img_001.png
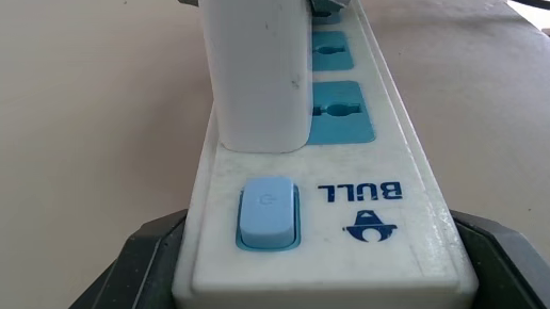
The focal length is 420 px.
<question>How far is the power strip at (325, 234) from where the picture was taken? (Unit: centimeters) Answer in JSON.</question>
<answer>{"answer_cm": 8.8}</answer>
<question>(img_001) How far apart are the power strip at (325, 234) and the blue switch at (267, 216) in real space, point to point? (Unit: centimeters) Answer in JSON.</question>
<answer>{"answer_cm": 1.3}</answer>
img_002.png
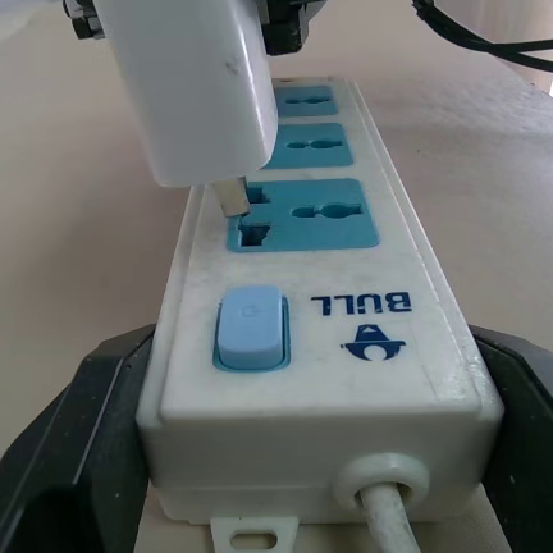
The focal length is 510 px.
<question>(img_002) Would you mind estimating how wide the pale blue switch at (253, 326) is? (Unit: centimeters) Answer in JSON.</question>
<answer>{"answer_cm": 1.2}</answer>
